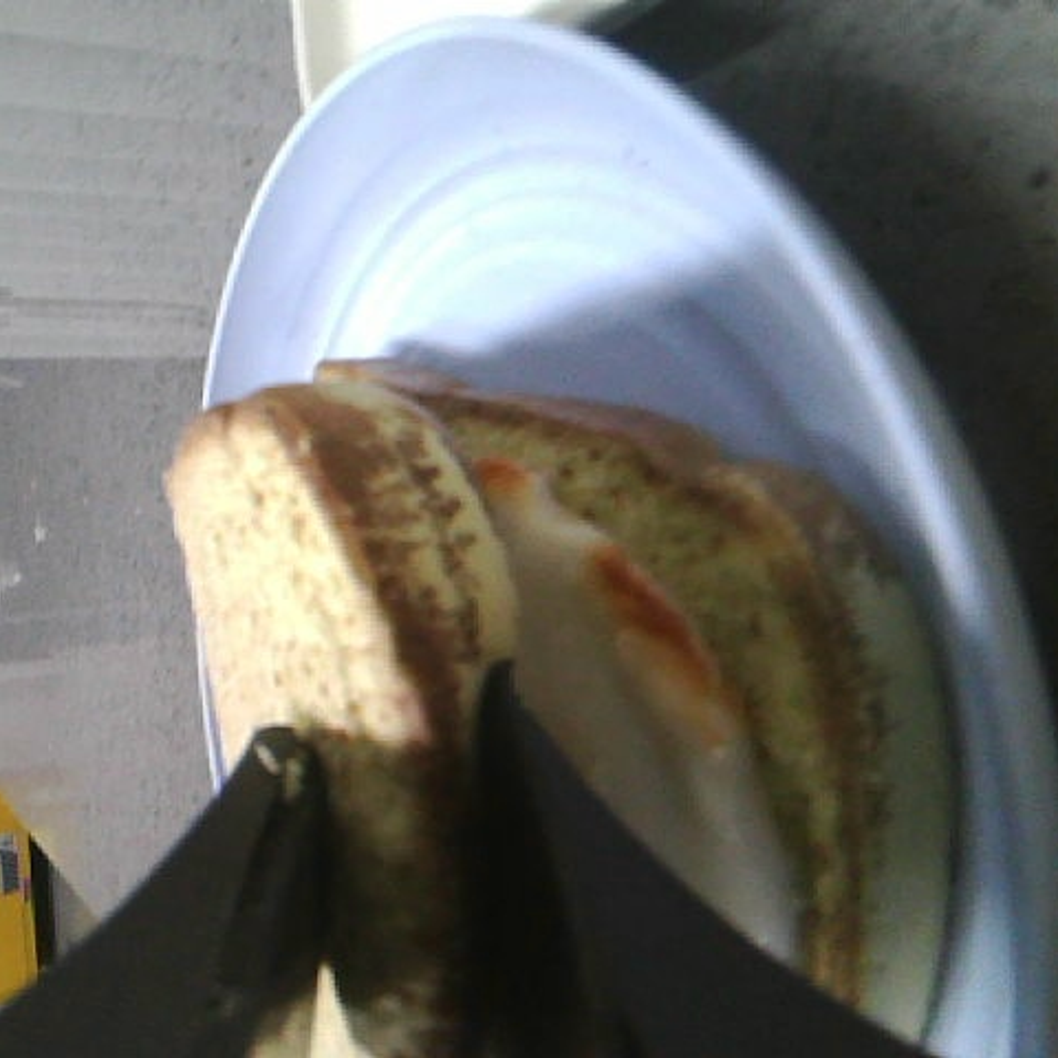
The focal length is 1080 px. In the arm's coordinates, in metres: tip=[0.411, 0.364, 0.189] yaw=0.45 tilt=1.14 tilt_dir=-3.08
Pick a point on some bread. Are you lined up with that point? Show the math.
Bread: pixel (342, 549)
Spot straight below the gripper: (600, 771)
Offset right in the picture ≈ 0.013 m, after correcting for the viewing angle (in raw pixels, the point is left of the landing spot)
Offset up in the picture ≈ 0.028 m
Picture right, in the arm's axes = (cos(yaw), sin(yaw)) = (cos(0.45), sin(0.45)) = (0.900, 0.435)
Picture up, in the arm's axes = (-sin(yaw), cos(yaw)) = (-0.435, 0.900)
Move = offset right * picture right + offset up * picture up = 0.013 * (0.900, 0.435) + 0.028 * (-0.435, 0.900) = (0.000, 0.031) m
Goal = tip + move = (0.411, 0.364) + (0.000, 0.031) = (0.411, 0.395) m
Distance to move = sqrt(0.000^2 + 0.031^2) = 0.031 m
Lined up (within 0.02 m)? 0.031 >= 0.02, so no
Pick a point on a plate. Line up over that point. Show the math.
Plate: pixel (499, 199)
Spot straight below the gripper: (600, 771)
Offset right in the picture ≈ -0.057 m
Offset up in the picture ≈ 0.084 m
Picture right, in the arm's axes = (cos(yaw), sin(yaw)) = (cos(0.45), sin(0.45)) = (0.900, 0.435)
Picture up, in the arm's axes = (-sin(yaw), cos(yaw)) = (-0.435, 0.900)
Move = offset right * picture right + offset up * picture up = -0.057 * (0.900, 0.435) + 0.084 * (-0.435, 0.900) = (-0.088, 0.051) m
Goal = tip + move = (0.411, 0.364) + (-0.088, 0.051) = (0.323, 0.415) m
Distance to move = sqrt((-0.088)^2 + 0.051^2) = 0.102 m
Lined up to begin with (within 0.02 m)? 0.102 >= 0.02, so no
